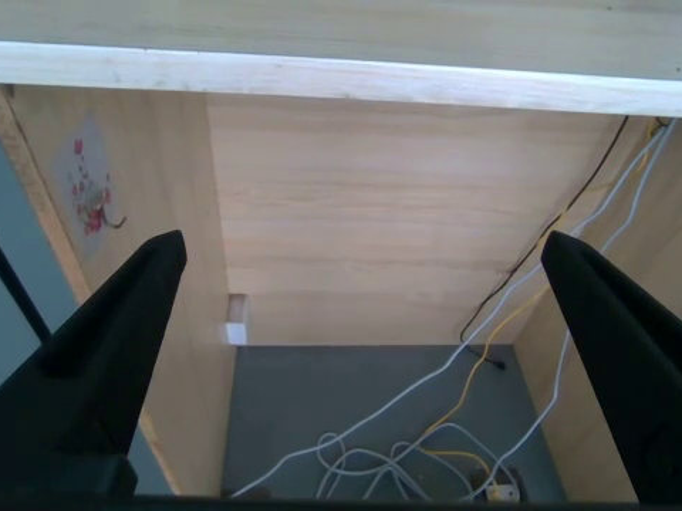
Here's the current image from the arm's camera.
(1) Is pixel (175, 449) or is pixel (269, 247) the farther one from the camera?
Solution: Pixel (269, 247).
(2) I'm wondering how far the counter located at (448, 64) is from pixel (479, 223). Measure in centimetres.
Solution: 77 cm.
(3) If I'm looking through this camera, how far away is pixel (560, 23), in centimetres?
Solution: 25 cm.
